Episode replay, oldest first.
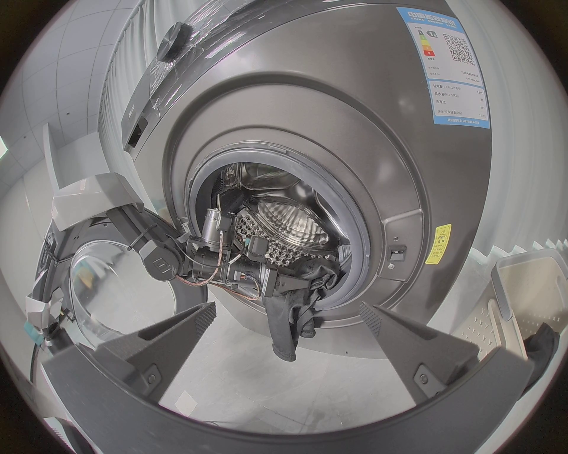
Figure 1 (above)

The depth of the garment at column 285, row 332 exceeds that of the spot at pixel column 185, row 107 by 13.1 cm.
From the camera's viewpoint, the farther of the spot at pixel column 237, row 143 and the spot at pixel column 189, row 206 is the spot at pixel column 189, row 206.
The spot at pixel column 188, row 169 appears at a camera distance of 21.4 cm.
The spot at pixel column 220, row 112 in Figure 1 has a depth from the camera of 14.2 cm.
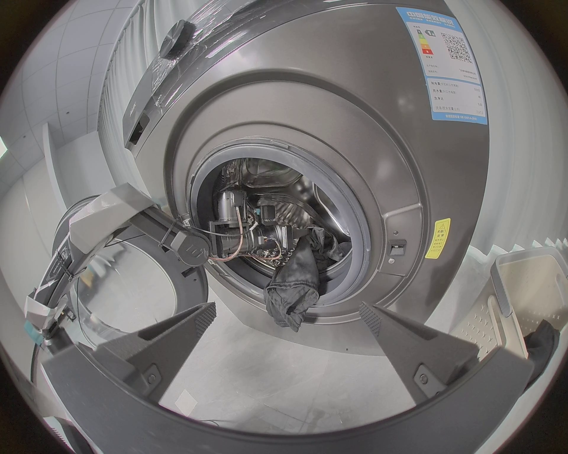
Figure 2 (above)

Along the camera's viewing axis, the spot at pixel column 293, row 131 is 13.7 cm out.
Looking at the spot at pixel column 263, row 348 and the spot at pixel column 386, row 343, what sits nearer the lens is the spot at pixel column 386, row 343.
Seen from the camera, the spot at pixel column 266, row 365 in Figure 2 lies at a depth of 41.9 cm.
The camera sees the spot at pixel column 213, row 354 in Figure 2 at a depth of 48.0 cm.
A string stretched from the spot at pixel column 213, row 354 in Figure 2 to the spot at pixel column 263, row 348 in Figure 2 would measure 22.6 cm.
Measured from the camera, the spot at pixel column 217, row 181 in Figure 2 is 26.7 cm away.
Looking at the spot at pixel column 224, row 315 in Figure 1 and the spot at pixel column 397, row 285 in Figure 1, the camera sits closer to the spot at pixel column 397, row 285 in Figure 1.
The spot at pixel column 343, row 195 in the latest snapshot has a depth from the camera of 14.9 cm.
